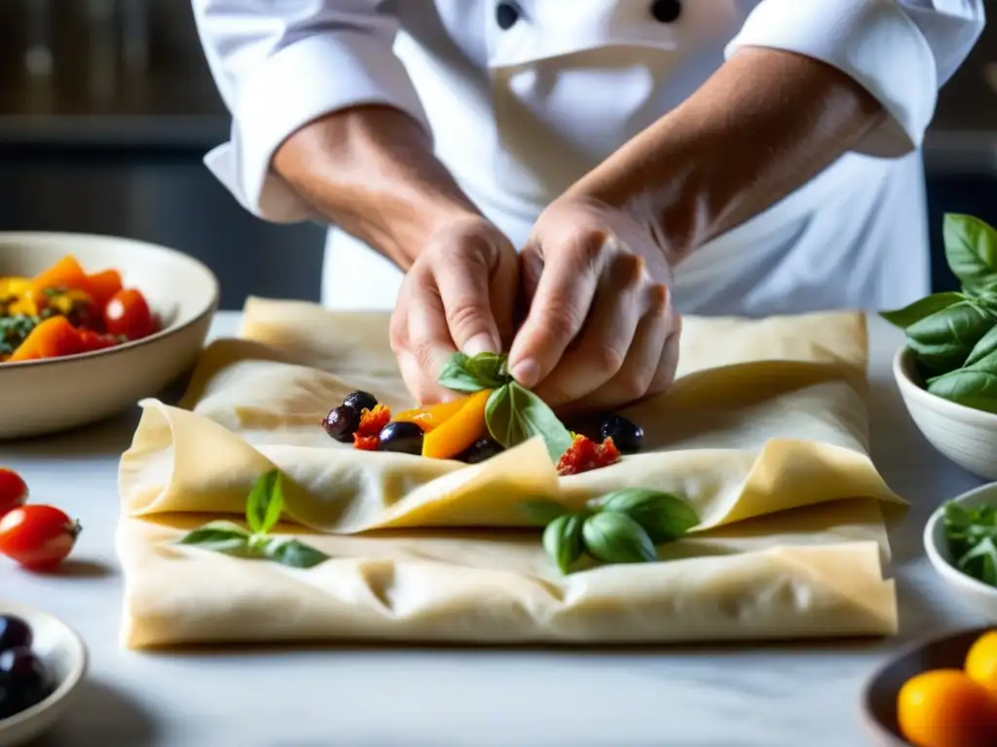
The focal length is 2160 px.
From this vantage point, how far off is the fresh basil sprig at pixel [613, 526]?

108.3 centimeters

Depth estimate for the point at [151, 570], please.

107.0 centimeters

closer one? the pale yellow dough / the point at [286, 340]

the pale yellow dough

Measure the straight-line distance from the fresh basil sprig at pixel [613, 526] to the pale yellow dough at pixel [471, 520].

9.0 centimeters

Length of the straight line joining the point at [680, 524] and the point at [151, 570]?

26.9 centimeters

